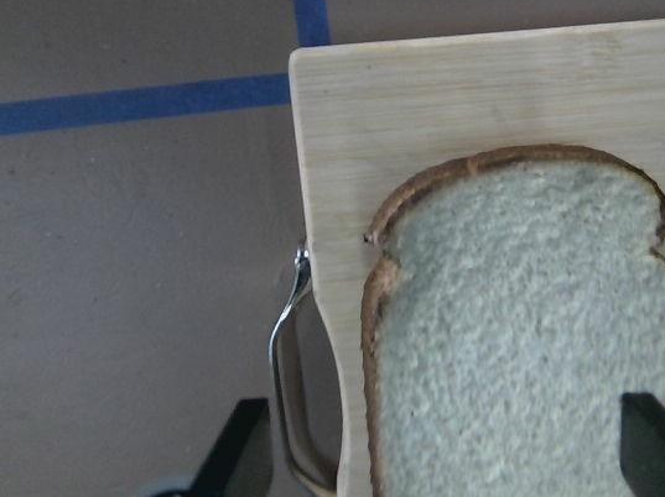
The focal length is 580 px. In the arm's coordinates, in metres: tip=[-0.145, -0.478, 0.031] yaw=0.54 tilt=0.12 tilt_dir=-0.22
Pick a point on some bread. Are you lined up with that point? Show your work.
Bread: at (521, 293)
Going straight down, the gripper lands at: (429, 366)
Offset right in the picture ~ 0.030 m
Offset up in the picture ~ 0.024 m
Picture right, in the arm's axes = (cos(yaw), sin(yaw)) = (cos(0.54), sin(0.54)) = (0.858, 0.514)
Picture up, in the arm's axes = (-sin(yaw), cos(yaw)) = (-0.514, 0.858)
Move = offset right * picture right + offset up * picture up = 0.030 * (0.858, 0.514) + 0.024 * (-0.514, 0.858) = (0.013, 0.036) m
Goal = tip + move = (-0.145, -0.478) + (0.013, 0.036) = (-0.132, -0.442) m
Distance to move = sqrt(0.013**2 + 0.036**2) = 0.038 m
Lined up (within 0.02 m)? 0.038 >= 0.02, so no
